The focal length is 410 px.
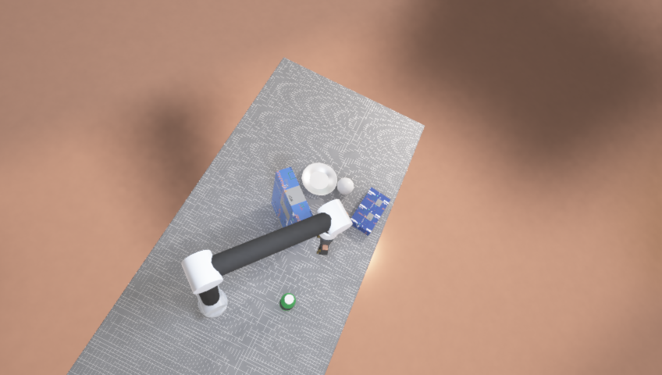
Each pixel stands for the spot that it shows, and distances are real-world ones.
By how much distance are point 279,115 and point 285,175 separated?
0.502 m

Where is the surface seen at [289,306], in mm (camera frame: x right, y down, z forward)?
(-139, 396, 1349)

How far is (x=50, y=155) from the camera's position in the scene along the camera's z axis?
232.9cm

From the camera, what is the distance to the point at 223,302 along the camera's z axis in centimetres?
127.8

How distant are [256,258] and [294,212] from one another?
29.9cm

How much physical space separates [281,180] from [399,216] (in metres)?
1.422

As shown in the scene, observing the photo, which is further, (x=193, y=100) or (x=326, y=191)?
(x=193, y=100)

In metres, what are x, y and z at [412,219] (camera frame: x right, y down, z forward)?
(0.522, 0.207, 2.594)

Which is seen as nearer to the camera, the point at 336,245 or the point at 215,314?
the point at 215,314

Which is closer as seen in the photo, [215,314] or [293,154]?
[215,314]

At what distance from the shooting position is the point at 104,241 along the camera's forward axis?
219.6 cm

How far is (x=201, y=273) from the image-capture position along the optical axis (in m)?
0.927

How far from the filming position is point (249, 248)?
0.995 metres

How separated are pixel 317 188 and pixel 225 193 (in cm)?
35.8

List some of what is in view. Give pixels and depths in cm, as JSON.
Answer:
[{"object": "bottle", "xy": [287, 301], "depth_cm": 133.0}, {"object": "ball", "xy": [345, 186], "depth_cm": 158.8}, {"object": "box", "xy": [369, 211], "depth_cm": 159.3}]

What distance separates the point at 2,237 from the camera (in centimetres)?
210.9

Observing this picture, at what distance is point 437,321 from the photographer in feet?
7.728

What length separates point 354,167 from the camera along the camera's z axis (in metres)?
1.703
